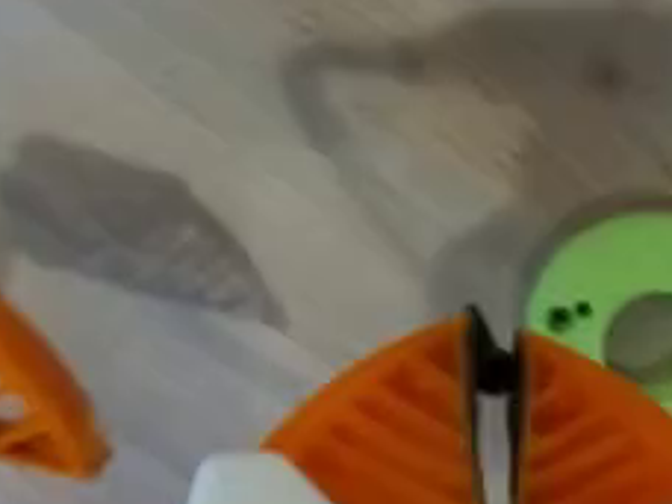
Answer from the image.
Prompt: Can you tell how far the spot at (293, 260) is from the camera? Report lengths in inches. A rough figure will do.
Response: approx. 15 inches

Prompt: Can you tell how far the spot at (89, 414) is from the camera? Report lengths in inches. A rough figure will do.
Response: approx. 10 inches

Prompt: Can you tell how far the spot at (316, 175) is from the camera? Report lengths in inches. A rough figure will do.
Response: approx. 15 inches

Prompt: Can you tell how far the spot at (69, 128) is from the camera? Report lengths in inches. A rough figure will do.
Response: approx. 15 inches

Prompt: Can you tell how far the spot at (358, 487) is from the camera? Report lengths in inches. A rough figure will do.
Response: approx. 6 inches

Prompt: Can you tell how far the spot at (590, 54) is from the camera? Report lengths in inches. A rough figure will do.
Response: approx. 14 inches

